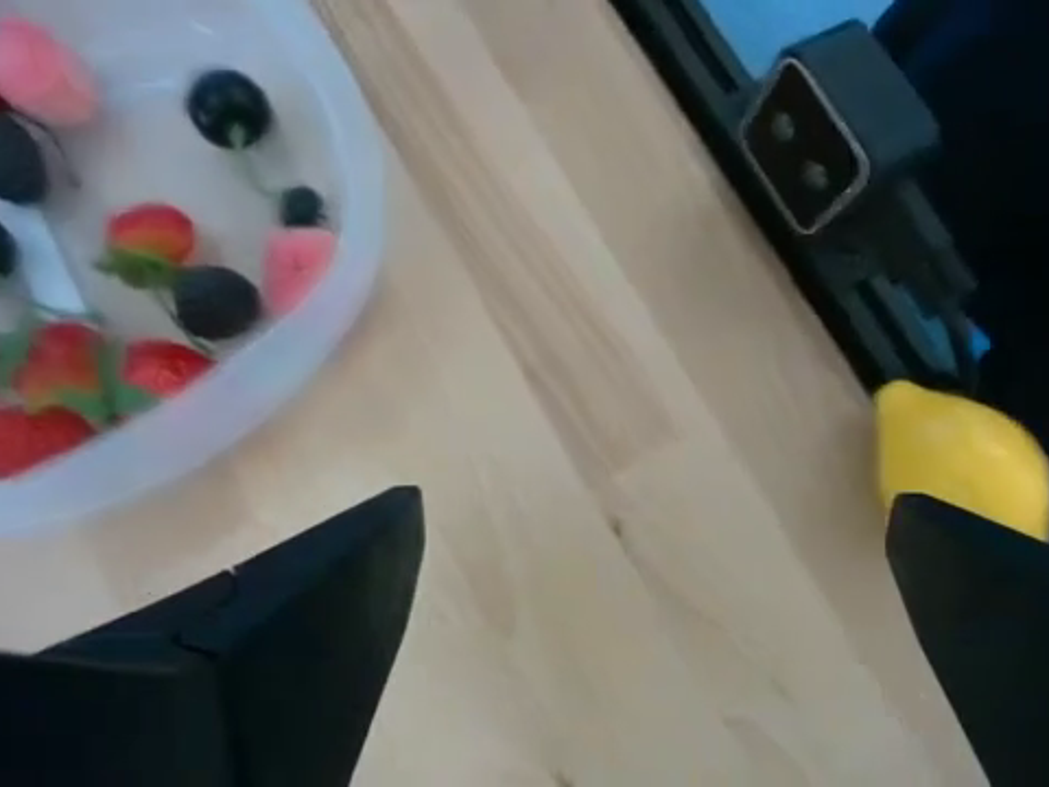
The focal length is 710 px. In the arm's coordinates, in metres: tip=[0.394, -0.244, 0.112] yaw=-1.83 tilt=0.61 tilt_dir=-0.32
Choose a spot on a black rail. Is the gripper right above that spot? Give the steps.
Black rail: pixel (831, 241)
Spot straight below the gripper: (596, 555)
Gap right in the image ≈ 0.077 m
Gap up in the image ≈ 0.100 m
Image right, in the arm's axes = (cos(yaw), sin(yaw)) = (cos(-1.83), sin(-1.83)) = (-0.256, -0.967)
Image up, in the arm's axes = (-sin(yaw), cos(yaw)) = (0.967, -0.256)
Move = gap right × image right + gap up × image up = 0.077 × (-0.256, -0.967) + 0.100 × (0.967, -0.256) = (0.077, -0.100) m
New position = tip + move = (0.394, -0.244) + (0.077, -0.100) = (0.471, -0.344) m
Length of the move = √(0.077² + (-0.100)²) = 0.126 m
Lined up (within 0.02 m)? 0.126 ≥ 0.02, so no
